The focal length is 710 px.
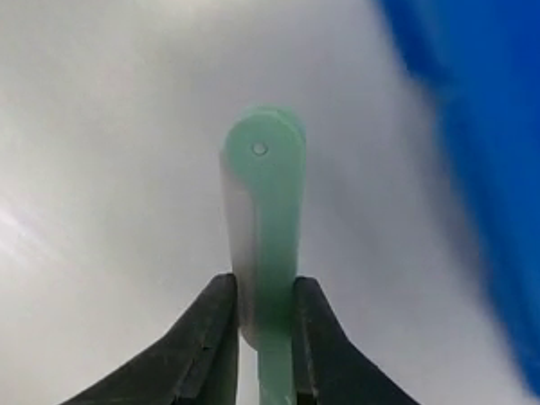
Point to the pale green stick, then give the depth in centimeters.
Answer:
(267,164), 13.8 centimeters

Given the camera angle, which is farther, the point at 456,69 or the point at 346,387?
the point at 456,69

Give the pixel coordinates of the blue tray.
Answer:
(456, 135)

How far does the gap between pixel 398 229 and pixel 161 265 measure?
0.085 meters

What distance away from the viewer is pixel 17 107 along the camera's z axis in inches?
9.20

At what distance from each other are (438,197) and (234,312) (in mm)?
140

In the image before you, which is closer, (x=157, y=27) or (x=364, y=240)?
(x=157, y=27)

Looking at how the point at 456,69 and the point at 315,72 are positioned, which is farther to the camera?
the point at 315,72

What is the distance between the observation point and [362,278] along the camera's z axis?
0.836 feet

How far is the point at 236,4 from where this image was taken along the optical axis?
0.752 feet

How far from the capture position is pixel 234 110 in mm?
238

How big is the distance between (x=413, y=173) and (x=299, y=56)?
57 mm

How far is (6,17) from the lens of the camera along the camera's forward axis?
8.92 inches

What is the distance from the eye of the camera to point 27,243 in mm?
245

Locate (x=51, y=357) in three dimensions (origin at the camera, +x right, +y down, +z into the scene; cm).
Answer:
(-7.8, 5.6, 25.6)

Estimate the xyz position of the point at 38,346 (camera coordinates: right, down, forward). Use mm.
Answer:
(-82, 51, 254)

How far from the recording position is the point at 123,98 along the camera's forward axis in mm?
235

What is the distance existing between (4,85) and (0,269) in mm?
63

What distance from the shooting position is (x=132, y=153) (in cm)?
23.9
